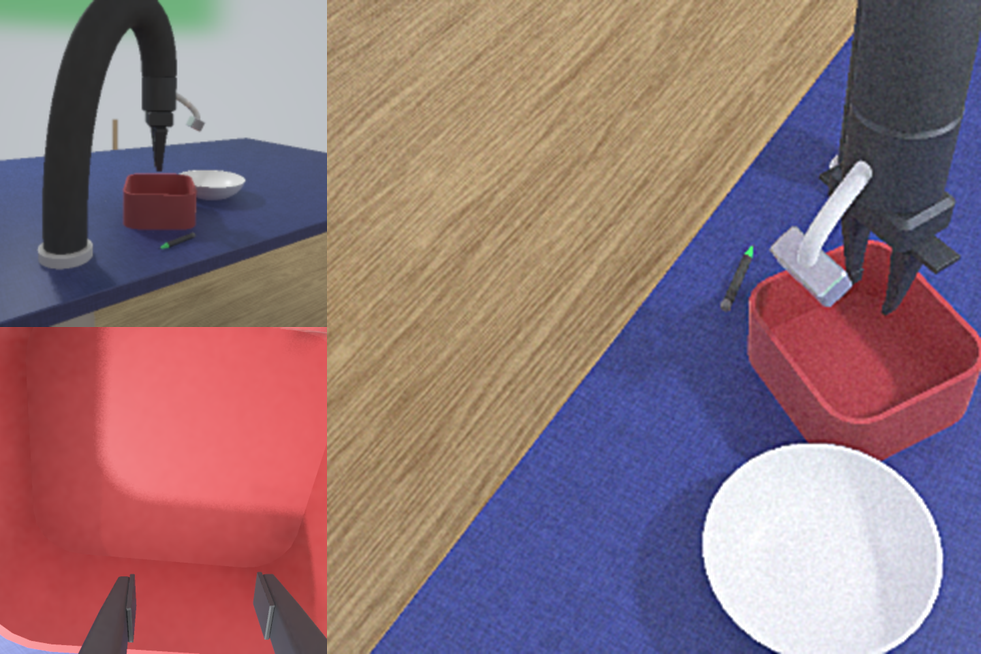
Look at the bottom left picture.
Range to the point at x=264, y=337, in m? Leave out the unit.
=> 0.174
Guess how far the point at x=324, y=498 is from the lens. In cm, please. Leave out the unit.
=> 19.5
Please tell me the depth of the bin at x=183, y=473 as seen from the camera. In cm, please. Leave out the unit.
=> 20.6
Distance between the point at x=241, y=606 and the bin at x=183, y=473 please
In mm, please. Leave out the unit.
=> 83
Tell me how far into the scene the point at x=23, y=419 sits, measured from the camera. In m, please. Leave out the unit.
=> 0.184
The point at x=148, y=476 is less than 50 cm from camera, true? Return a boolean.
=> True
